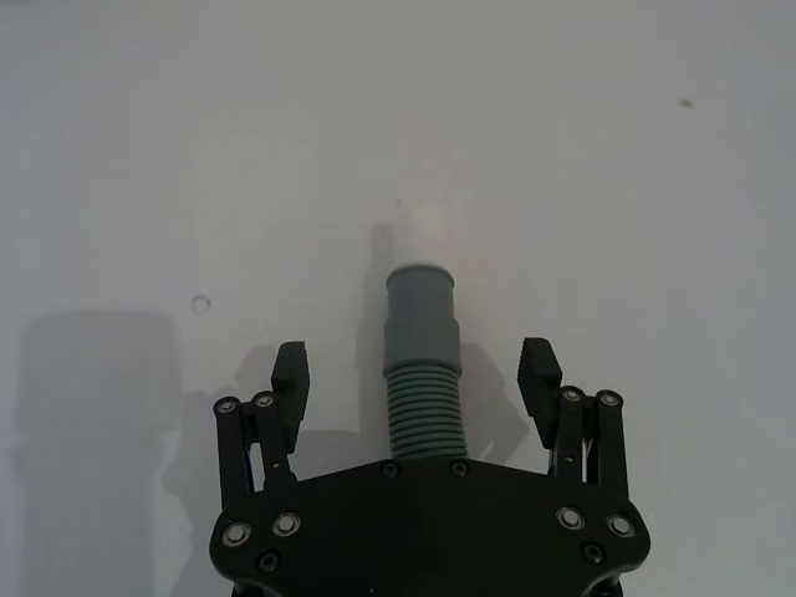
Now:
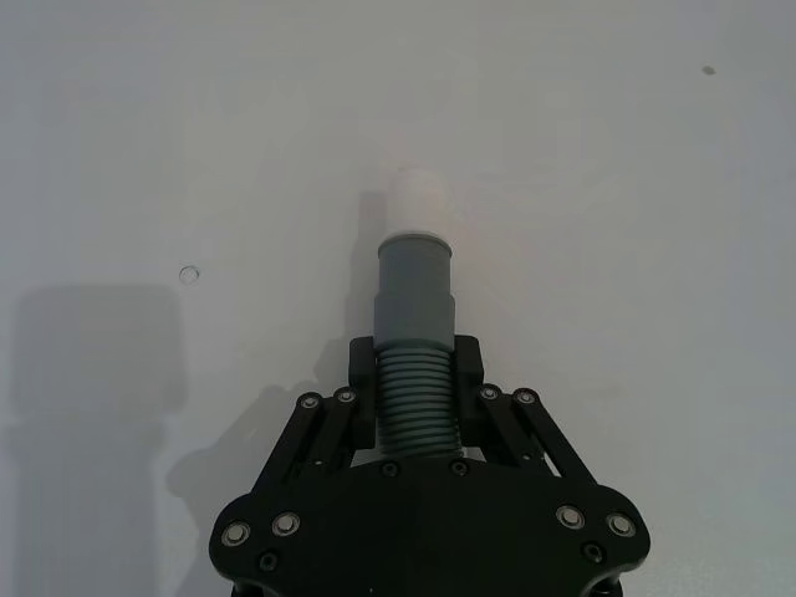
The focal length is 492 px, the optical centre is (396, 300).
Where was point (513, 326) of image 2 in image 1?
[508, 355]
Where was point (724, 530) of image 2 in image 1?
[704, 539]
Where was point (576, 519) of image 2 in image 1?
on the gripper
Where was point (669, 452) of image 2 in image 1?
[653, 467]
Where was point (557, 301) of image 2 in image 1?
[548, 332]
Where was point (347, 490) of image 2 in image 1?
on the gripper
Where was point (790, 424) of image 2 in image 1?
[763, 441]
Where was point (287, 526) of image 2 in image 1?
on the gripper
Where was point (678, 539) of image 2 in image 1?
[662, 547]
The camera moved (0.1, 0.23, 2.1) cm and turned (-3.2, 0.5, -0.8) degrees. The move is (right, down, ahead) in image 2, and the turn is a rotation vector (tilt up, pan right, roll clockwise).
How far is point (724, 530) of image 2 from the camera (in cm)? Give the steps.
Match in image 1: (704, 539)
Lens distortion: small
Corrected for the turn = (704, 539) rotated by (3.2, -0.5, 0.8) degrees = (687, 509)
Disparity in x = 687 - 724 = -37 px
Pixels from centre = 687 - 396 = 291 px
Depth = (focal length · move right - pixels from centre · move ahead) / disparity = (492 · 0.1 - 291 · 2.1) / (-37) = (49.2 - 611.1) / (-37) = -561.9 / (-37) = 15.2 cm
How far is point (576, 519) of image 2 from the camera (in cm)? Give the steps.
Match in image 1: it moves with the camera, so can't triangulate
Depth ≈ 9.8 cm
